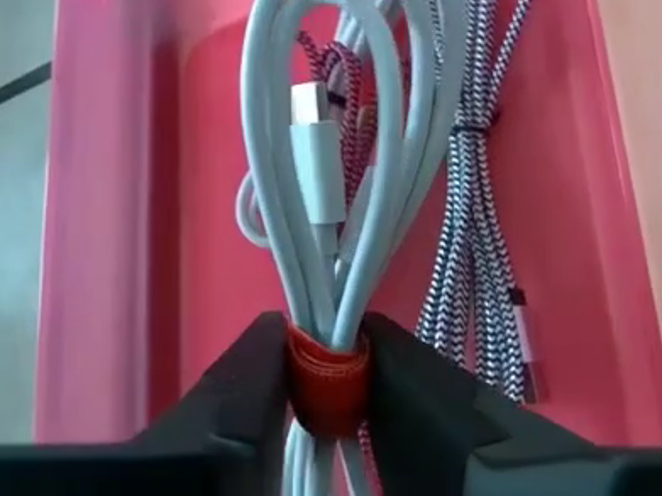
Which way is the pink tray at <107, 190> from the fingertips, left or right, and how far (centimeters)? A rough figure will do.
Around 9 centimeters to the left.
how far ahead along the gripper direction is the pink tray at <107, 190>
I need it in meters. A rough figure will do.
About 0.13 meters, forward only.
